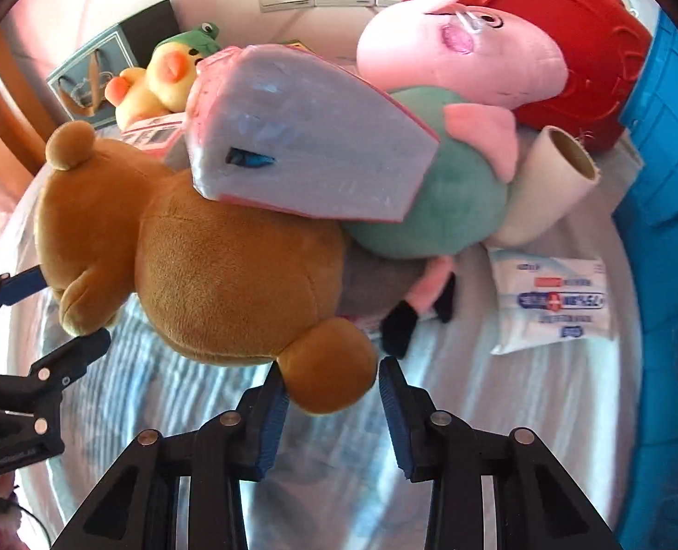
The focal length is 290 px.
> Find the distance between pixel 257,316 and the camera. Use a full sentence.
Along the camera's viewing axis, pixel 257,316 is 92 millimeters out.
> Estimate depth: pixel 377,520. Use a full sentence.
The range from the camera to pixel 377,520 is 120 millimeters.
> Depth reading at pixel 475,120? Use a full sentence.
Pixel 475,120 is at a depth of 113 millimeters.
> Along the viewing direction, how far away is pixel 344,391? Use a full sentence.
Relative to the camera, pixel 344,391 sits at a depth of 98 millimeters.
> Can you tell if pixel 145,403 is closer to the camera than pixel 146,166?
nope
